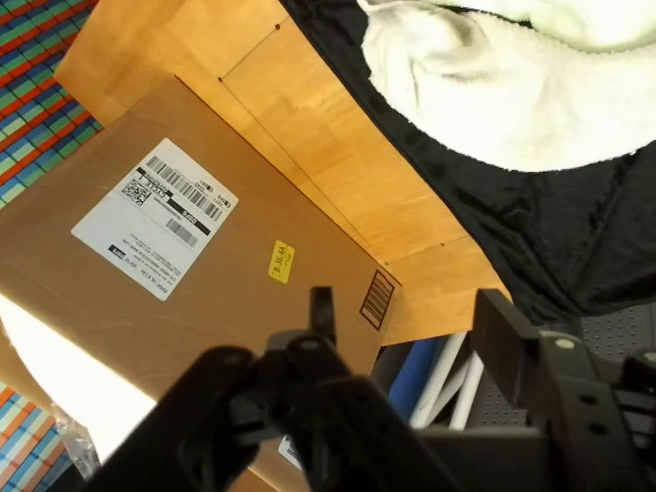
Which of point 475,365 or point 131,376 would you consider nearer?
point 131,376

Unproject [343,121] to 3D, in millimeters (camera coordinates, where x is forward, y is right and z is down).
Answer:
(536, 16, -133)

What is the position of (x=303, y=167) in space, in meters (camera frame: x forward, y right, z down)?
(0.601, -0.030, -0.095)

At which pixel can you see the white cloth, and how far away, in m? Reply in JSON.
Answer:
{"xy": [531, 103], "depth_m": 0.389}

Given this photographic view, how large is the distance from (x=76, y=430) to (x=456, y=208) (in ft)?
1.688

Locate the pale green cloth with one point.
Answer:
(613, 20)

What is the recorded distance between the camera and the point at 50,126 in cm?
89.9

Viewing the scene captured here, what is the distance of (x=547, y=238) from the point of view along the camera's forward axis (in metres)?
0.535

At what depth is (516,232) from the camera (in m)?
0.540

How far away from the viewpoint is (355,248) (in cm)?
65.2

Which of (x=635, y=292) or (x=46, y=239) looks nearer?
(x=46, y=239)

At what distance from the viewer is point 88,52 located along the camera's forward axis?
60.2cm

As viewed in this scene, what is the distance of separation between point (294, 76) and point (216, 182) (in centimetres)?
14.1

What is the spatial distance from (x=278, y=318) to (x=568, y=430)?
1.495ft

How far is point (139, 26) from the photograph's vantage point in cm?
54.9

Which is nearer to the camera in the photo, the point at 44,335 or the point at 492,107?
the point at 492,107

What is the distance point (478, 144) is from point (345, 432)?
15.26 inches

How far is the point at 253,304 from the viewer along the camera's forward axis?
51.8cm

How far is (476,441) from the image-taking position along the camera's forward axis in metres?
0.094
